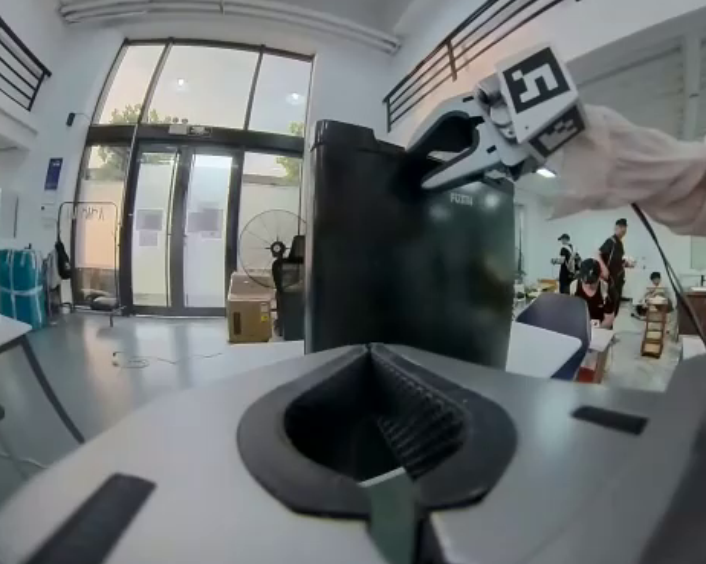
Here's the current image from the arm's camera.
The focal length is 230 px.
Seen from the camera, the spot at (x=233, y=251) lies further off than the spot at (x=476, y=109) by about 301 centimetres.
Of the spot at (x=358, y=83) and the spot at (x=162, y=333), the more remote from the camera is the spot at (x=358, y=83).
A straight line from the spot at (x=233, y=251) to the spot at (x=358, y=83) would be 353 centimetres long.
From where the picture was taken, the spot at (x=205, y=286) is about 318 centimetres away.
In camera coordinates, the spot at (x=199, y=64) has a depth of 239 centimetres.
